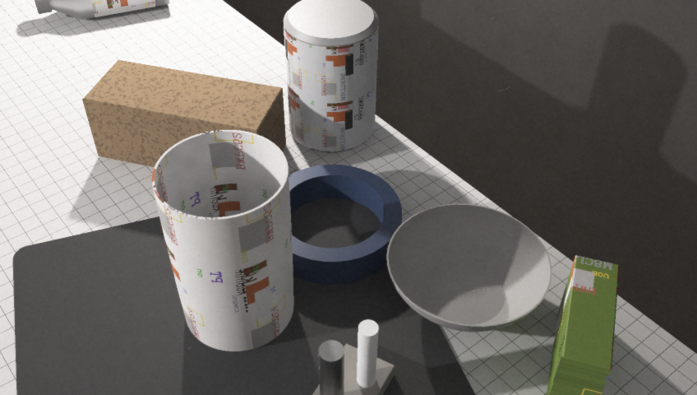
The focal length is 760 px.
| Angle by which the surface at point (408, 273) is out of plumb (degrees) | 45 |
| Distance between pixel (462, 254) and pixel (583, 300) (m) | 0.109 |
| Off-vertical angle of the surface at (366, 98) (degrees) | 0 |
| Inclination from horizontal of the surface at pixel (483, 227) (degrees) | 55 |
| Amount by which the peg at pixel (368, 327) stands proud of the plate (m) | 0.052 |
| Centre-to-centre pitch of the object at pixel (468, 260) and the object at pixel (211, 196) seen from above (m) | 0.153 |
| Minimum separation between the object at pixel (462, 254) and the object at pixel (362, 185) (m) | 0.009 |
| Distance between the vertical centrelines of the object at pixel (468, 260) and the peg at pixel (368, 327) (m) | 0.100 |
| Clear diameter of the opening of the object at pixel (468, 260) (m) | 0.106 |
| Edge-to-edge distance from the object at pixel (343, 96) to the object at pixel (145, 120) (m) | 0.008 |
